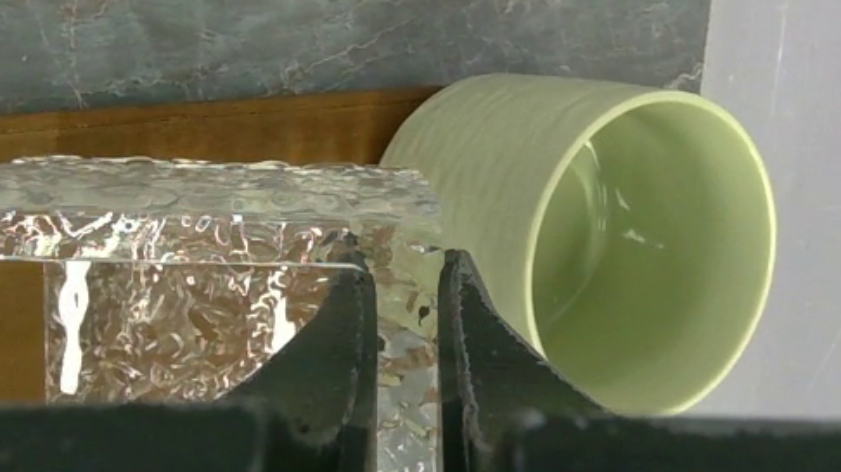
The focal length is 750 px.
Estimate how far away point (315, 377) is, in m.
0.08
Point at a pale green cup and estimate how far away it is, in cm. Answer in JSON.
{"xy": [599, 182], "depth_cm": 28.1}
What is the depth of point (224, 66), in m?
0.25
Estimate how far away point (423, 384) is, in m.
0.13
